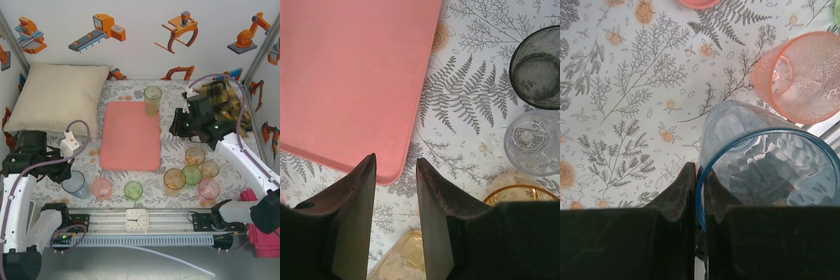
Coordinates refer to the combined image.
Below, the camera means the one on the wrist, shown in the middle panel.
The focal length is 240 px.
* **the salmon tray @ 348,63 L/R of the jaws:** Left.
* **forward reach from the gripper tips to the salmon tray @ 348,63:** 0.224 meters.
